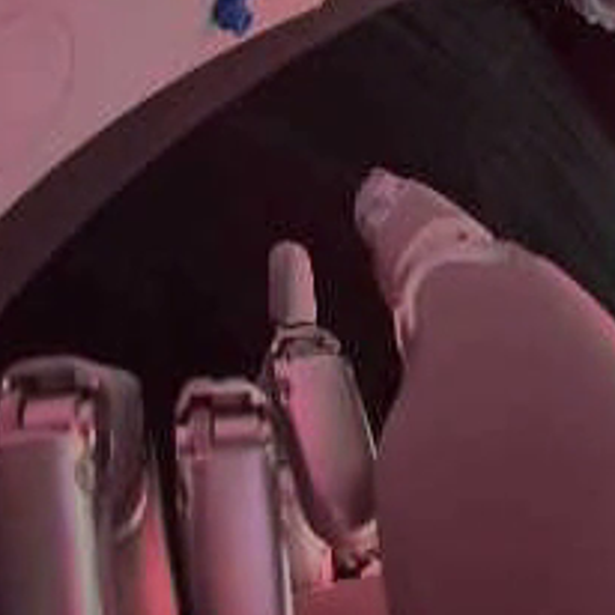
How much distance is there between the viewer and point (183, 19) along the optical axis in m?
0.23

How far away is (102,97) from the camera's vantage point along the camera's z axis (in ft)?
0.69

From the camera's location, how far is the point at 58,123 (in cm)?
18.9

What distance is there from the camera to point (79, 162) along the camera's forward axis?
0.24 m

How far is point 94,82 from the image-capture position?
19.6 centimetres

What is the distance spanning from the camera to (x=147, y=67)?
22.9 cm

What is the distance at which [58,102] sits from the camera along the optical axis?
7.06 inches

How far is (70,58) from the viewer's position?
0.17 meters
